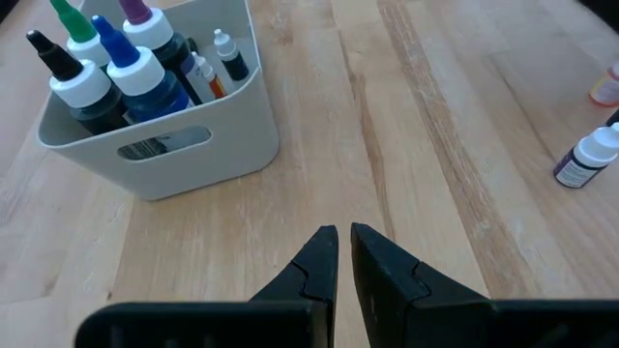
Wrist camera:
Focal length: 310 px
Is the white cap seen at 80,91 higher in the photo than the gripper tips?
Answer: Yes.
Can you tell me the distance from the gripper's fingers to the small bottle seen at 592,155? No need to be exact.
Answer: 6 inches.
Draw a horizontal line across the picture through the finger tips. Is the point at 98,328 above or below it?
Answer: Below.
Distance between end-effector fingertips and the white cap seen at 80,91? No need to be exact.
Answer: 7 inches.
